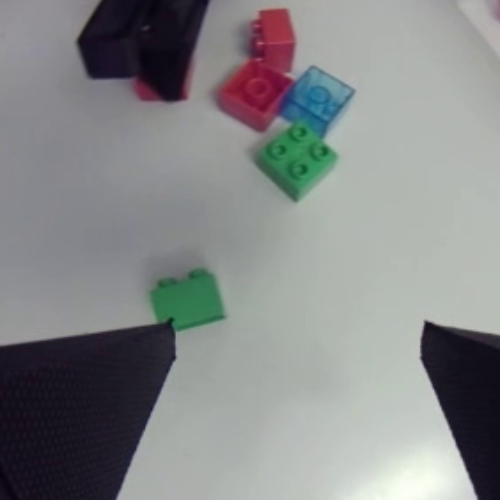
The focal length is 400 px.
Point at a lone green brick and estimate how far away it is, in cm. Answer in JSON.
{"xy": [188, 300], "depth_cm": 17.6}
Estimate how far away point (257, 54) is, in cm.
25.4
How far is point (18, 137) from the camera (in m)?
0.219
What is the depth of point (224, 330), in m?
0.204
